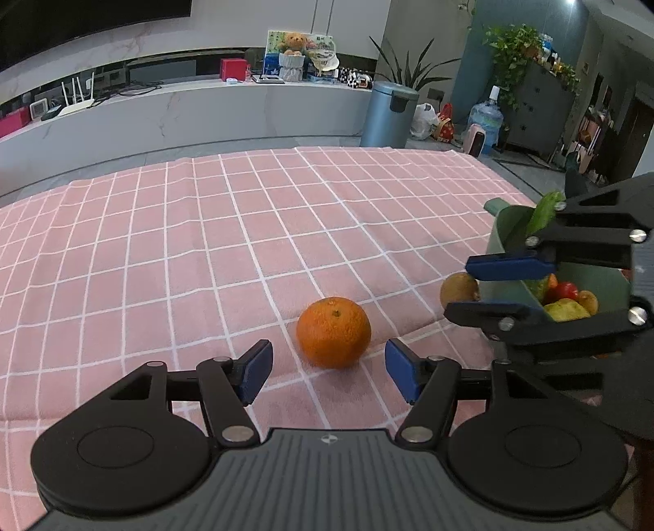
1. Compared with pixel 310,13, is pixel 312,343 closer to the camera? Return a boolean.
True
2. Guess how far pixel 291,112 is from the lens. In m, please.
1.45
3. Range to pixel 203,134 (m)?
1.34
4. is the camera less than 2.9 m away from pixel 219,61
Return a boolean.
True
5. Along the viewing direction, how far away is pixel 106,134 (m)?
1.07
6. Pixel 195,287 is how far from the camera (m)?
0.22
7. Length of the straight line joining pixel 106,134 and pixel 195,287 (m)?
1.46
